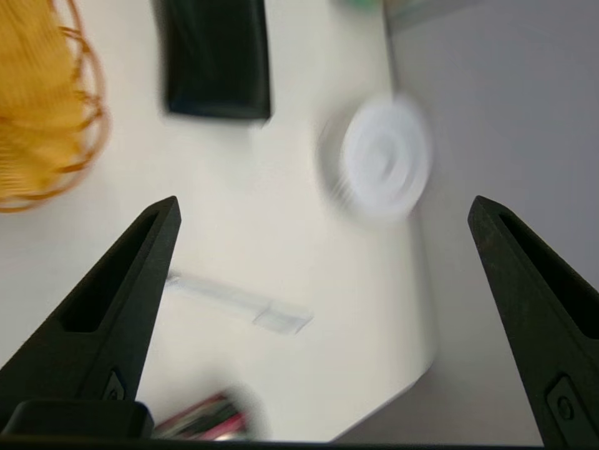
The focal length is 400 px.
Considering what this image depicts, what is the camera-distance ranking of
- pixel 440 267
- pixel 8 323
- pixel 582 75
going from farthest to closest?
pixel 440 267
pixel 582 75
pixel 8 323

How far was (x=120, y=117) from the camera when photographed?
0.998 ft

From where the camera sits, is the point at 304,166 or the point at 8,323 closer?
the point at 8,323

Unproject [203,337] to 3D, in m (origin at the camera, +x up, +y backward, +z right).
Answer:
(-0.099, -0.351, -0.085)

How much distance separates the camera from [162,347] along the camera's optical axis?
33.1 centimetres

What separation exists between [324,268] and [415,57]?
0.848 feet

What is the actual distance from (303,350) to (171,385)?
13.5cm

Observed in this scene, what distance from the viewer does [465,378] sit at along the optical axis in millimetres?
492

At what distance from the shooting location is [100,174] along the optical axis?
299 millimetres

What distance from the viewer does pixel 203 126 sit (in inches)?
13.43

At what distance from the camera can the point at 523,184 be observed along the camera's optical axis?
1.366ft

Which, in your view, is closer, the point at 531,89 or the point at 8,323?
the point at 8,323

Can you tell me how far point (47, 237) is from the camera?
11.12 inches

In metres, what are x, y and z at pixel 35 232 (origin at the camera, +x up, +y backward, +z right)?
(-0.005, -0.278, -0.188)

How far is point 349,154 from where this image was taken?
404 millimetres

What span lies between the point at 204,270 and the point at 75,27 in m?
0.208

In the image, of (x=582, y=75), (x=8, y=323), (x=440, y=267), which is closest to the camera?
(x=8, y=323)

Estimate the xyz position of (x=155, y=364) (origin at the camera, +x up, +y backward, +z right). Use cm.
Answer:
(-11.6, -32.9, -12.0)

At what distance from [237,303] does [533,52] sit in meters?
0.362

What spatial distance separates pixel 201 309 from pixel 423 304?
11.27 inches

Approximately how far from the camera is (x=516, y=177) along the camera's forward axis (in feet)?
1.373

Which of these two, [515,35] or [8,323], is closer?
[8,323]
